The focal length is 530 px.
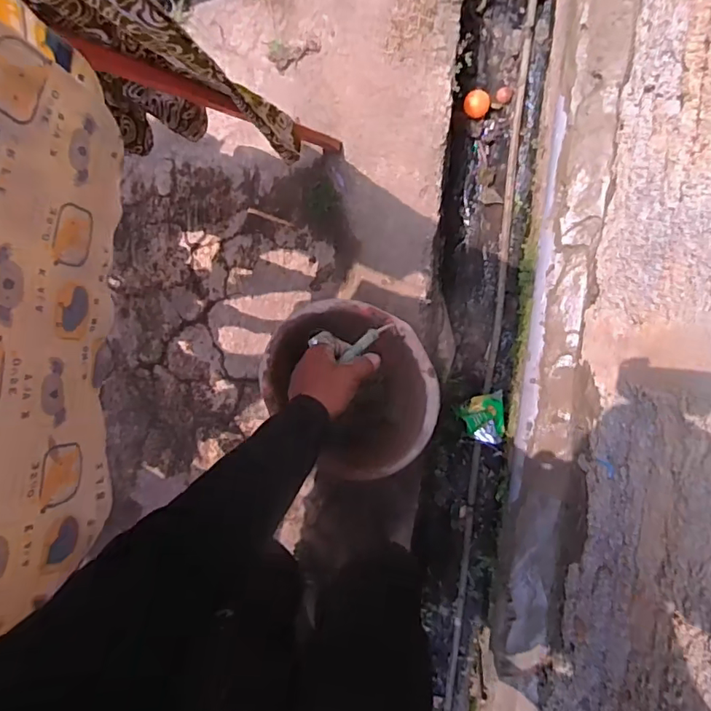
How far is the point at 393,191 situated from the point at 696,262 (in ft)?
2.178

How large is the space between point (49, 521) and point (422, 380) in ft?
1.970

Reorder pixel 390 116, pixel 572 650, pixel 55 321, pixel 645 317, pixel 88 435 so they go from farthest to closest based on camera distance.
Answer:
pixel 390 116 > pixel 572 650 > pixel 645 317 > pixel 88 435 > pixel 55 321

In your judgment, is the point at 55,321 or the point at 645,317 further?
the point at 645,317

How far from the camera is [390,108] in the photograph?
45.38 inches

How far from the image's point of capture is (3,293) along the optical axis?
34.5cm

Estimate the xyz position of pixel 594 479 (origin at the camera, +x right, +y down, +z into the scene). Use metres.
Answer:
(0.417, 0.216, 0.923)

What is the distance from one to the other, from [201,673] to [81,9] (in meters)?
0.708

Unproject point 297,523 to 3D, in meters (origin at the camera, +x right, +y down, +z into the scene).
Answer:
(-0.139, 0.403, 1.270)

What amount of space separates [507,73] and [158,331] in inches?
40.36

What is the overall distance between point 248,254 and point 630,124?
79.7cm

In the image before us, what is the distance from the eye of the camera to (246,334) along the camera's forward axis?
49.28 inches

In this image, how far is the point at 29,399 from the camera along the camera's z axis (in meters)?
0.377

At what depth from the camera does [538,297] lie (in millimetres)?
1086

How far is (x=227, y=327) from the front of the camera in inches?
48.89

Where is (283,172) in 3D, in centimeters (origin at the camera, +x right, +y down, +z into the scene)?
(-16.3, -41.1, 118.8)

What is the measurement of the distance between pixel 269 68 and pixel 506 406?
3.159 feet

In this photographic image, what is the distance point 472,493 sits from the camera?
1394 millimetres

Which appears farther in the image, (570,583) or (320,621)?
(320,621)

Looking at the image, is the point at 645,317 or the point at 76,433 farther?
the point at 645,317

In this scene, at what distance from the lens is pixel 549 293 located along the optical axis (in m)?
1.072

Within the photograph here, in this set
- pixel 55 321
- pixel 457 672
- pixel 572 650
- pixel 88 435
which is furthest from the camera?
pixel 457 672

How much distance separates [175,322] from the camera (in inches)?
48.84
